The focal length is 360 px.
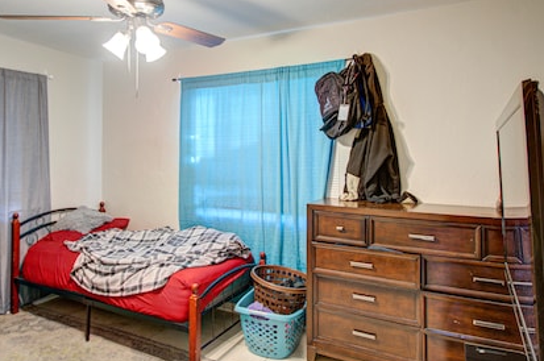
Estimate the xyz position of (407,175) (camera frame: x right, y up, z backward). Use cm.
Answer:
(101, 5, -278)

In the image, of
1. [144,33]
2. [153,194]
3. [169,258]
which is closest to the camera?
[144,33]

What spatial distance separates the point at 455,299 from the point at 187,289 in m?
1.62

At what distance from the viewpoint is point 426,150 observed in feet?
8.93

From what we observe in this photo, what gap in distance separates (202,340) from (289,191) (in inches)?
52.0

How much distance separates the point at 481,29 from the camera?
2517mm

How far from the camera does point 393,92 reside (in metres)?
2.78

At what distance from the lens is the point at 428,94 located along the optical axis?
2688 mm

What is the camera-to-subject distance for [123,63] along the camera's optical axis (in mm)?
3888

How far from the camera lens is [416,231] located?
7.34 ft

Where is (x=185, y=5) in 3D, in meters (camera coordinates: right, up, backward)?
(-0.64, 1.27, -2.48)

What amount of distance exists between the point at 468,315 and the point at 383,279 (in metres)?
0.46

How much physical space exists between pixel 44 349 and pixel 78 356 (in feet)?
1.00

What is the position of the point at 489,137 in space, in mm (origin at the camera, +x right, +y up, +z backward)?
(1478, 305, -2554)

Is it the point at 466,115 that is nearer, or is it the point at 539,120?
the point at 539,120

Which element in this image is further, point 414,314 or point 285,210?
point 285,210

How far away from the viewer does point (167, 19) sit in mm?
2713

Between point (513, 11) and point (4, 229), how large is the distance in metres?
4.41

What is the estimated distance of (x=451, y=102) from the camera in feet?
8.65

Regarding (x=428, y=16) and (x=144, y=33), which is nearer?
(x=144, y=33)

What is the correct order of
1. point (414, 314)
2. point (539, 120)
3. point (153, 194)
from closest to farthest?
point (539, 120)
point (414, 314)
point (153, 194)

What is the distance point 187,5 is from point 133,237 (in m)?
2.09

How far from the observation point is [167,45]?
3.42 metres
